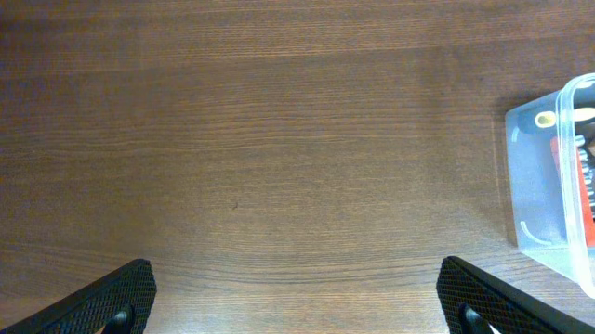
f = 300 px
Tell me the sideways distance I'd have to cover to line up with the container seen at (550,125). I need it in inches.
Probably 8.3 in to the right.
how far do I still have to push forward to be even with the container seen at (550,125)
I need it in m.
Around 0.169 m forward.
